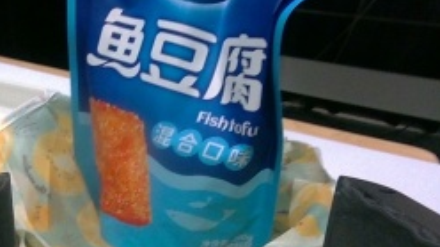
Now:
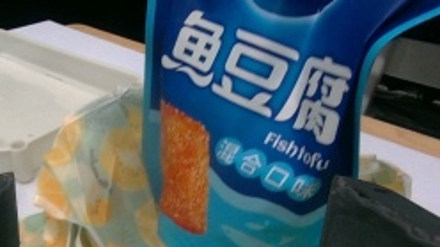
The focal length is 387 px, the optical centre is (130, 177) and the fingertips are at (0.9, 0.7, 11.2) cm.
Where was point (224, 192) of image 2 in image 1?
[165, 176]
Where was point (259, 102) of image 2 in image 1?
[187, 84]
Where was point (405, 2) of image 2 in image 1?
out of view
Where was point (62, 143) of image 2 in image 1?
out of view
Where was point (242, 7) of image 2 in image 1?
[159, 0]
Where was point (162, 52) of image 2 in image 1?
[87, 51]
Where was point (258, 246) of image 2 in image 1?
[203, 224]
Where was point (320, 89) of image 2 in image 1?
[241, 63]
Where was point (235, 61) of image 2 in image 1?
[159, 48]
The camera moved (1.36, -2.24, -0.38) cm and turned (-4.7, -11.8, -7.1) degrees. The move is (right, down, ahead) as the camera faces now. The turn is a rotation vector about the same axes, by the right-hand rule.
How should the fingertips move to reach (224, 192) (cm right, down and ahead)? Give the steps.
Same point in image 1: (165, 176)
Lens distortion: small
Without the rotation = (165, 176) rotated by (4.7, 11.8, 7.1) degrees = (250, 153)
Parallax in y = 153 - 192 = -39 px
Pixels from centre = 153 - 177 = -24 px
Depth = (focal length * move down - pixels from centre * move ahead) / parallax = (387 * (-2.24) - (-24) * (-0.38)) / (-39) = (-866.88 - 9.12) / (-39) = -876 / (-39) = 22.5 cm
Right of the camera = (x - centre x) * depth / focal length = (224 - 130) * 22.5 / 387 = 5.5 cm
Down from the camera = (y - centre y) * depth / focal length = (192 - 177) * 22.5 / 387 = 0.9 cm
Offset = (right, down, depth) - fingertips = (5.5, 0.9, 22.5) - (0.9, 0.7, 11.2) = (4.6, 0.2, 11.3) cm
Is that point where the fingertips would close? no
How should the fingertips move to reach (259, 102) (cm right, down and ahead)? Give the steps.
Same point in image 1: (187, 84)
Lens distortion: small
Without the rotation = (187, 84) rotated by (4.7, 11.8, 7.1) degrees = (289, 57)
Parallax in y = 57 - 102 = -45 px
Pixels from centre = 57 - 177 = -120 px
Depth = (focal length * move down - pixels from centre * move ahead) / parallax = (387 * (-2.24) - (-120) * (-0.38)) / (-45) = (-866.88 - 45.6) / (-45) = -912.48 / (-45) = 20.3 cm
Right of the camera = (x - centre x) * depth / focal length = (259 - 130) * 20.3 / 387 = 6.8 cm
Down from the camera = (y - centre y) * depth / focal length = (102 - 177) * 20.3 / 387 = -3.9 cm
Offset = (right, down, depth) - fingertips = (6.8, -3.9, 20.3) - (0.9, 0.7, 11.2) = (5.9, -4.6, 9.1) cm
Is that point where the fingertips would close? no
